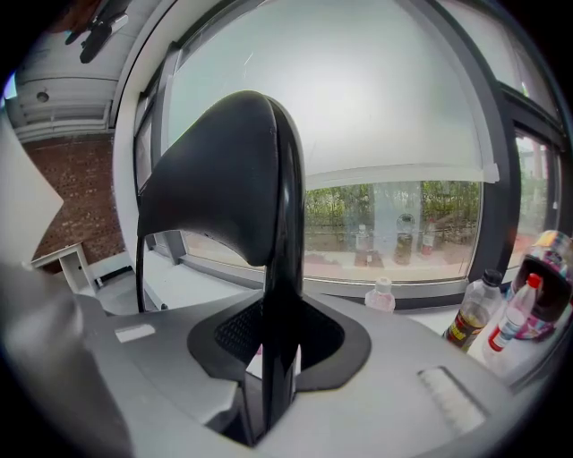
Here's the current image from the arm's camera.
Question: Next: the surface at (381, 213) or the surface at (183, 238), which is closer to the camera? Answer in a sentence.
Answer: The surface at (381, 213) is closer.

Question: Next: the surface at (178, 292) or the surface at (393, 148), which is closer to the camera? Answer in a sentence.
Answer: The surface at (393, 148) is closer.

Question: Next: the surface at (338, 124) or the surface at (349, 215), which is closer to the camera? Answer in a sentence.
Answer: The surface at (338, 124) is closer.

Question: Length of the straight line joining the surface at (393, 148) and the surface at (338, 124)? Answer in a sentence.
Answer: The distance is about 0.166 metres.

